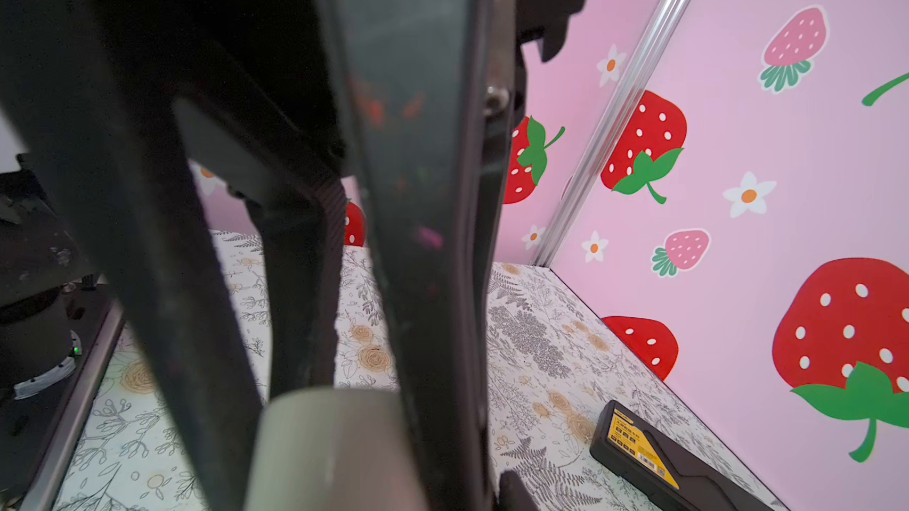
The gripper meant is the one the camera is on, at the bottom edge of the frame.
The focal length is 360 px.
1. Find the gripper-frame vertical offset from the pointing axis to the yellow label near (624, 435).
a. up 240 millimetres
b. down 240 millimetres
b.
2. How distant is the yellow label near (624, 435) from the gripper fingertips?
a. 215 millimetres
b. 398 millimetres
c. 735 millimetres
b.
